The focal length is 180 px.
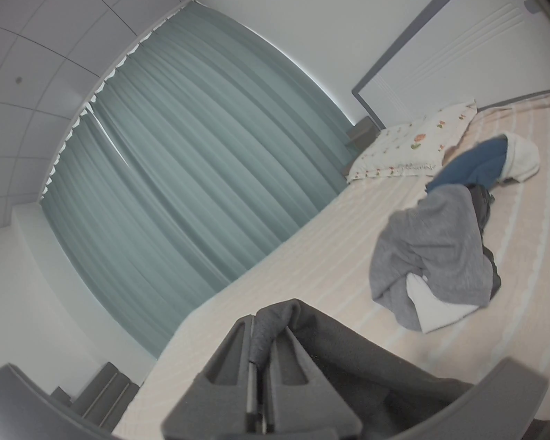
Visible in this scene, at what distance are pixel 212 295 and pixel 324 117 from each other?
1.851 metres

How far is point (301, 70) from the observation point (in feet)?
4.138

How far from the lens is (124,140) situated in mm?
1260

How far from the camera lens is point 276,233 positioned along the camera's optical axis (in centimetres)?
146.4

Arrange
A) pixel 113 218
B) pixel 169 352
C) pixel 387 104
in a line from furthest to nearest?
pixel 113 218
pixel 387 104
pixel 169 352

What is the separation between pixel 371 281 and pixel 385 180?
23.52 inches

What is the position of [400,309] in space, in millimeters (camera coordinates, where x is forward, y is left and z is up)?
(251, -213, -146)

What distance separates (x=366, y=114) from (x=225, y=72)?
119.4cm

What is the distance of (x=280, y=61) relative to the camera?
49.43 inches

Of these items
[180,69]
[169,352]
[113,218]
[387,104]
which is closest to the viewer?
[169,352]

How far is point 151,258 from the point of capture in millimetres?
1449

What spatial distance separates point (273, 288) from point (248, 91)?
4.824 feet

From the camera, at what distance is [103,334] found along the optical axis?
1.282m

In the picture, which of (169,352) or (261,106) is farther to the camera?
(261,106)

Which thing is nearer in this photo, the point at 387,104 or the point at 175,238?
the point at 387,104

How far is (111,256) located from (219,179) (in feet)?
4.836

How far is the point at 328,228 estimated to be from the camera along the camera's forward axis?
0.826 metres

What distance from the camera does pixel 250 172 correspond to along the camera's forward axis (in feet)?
4.527

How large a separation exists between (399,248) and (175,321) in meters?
2.067

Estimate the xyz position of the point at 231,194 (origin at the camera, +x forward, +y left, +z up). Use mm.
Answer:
(1398, 344, 204)

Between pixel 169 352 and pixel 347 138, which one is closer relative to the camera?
pixel 169 352

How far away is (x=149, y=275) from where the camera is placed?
4.838 feet

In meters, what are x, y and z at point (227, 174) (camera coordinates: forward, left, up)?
(1.373, 0.371, 0.361)
